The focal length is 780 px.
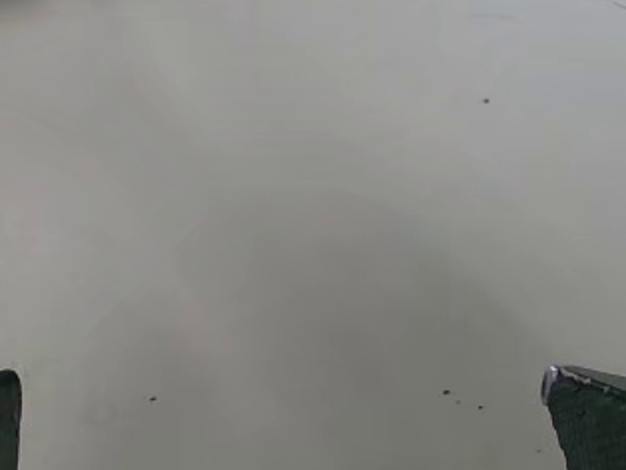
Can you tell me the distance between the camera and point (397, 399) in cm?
14.2

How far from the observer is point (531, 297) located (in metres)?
0.166

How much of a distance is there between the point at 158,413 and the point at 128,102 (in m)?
0.125

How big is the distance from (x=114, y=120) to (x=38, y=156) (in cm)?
2.7

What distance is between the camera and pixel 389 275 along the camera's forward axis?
171 mm

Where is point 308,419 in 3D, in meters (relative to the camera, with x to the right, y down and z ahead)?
(-0.001, 0.033, 0.138)

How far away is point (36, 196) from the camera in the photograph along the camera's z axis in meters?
0.194

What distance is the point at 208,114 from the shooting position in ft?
0.750

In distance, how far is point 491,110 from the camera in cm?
23.2

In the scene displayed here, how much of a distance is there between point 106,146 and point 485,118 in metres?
0.107

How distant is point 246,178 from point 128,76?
7.4 cm

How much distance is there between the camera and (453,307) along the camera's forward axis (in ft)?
0.535

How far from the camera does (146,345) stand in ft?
0.496

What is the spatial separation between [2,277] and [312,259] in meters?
0.070

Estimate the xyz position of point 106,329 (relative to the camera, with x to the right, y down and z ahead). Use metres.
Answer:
(-0.043, 0.019, 0.155)

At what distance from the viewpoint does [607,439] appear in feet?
0.293

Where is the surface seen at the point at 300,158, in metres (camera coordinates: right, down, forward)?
(-0.004, -0.020, 0.210)

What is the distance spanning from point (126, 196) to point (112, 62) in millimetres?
82
